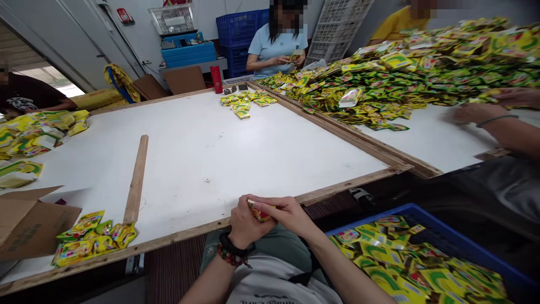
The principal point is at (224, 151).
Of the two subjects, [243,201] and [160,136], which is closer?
[243,201]

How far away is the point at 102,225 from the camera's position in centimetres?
37.5

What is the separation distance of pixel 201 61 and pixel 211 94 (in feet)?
5.258

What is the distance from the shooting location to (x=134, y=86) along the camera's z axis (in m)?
1.821

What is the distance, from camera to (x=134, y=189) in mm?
442

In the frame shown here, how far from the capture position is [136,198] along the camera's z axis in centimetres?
41.7

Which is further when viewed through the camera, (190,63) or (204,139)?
(190,63)

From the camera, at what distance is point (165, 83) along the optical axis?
2.310 metres

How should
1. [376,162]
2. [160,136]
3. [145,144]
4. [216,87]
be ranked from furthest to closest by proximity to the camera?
[216,87], [160,136], [145,144], [376,162]

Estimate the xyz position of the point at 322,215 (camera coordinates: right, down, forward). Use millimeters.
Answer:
(671, 583, 907)

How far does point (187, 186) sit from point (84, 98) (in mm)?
2273

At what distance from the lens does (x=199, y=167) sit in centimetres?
49.5

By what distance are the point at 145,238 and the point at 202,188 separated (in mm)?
216

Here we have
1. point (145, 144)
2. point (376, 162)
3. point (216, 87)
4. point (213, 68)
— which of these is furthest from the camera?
point (216, 87)

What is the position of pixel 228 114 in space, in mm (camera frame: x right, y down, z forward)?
(18, -293, 771)

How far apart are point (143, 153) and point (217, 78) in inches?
33.10

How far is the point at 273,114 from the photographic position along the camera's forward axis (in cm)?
71.1

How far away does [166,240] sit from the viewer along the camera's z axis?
317 mm

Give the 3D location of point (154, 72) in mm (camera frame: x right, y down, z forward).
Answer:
(-1127, -1663, 2090)

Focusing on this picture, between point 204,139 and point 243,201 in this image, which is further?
point 204,139

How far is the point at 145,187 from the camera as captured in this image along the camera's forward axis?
46.7cm

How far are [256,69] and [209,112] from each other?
77.1cm

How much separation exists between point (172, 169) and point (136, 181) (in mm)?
127
